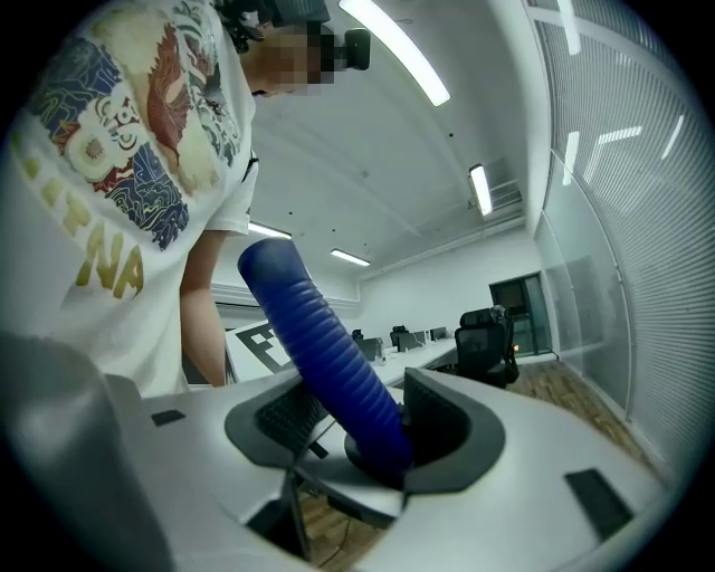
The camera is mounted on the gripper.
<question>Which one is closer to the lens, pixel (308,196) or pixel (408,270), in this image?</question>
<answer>pixel (308,196)</answer>
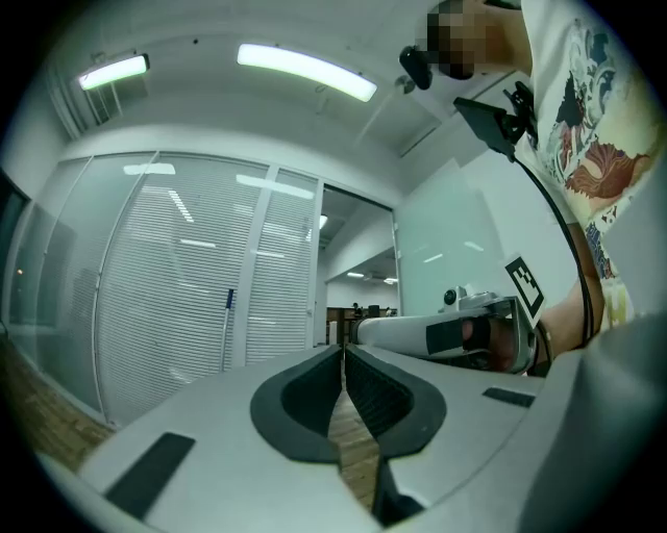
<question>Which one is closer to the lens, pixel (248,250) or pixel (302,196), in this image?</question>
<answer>pixel (248,250)</answer>
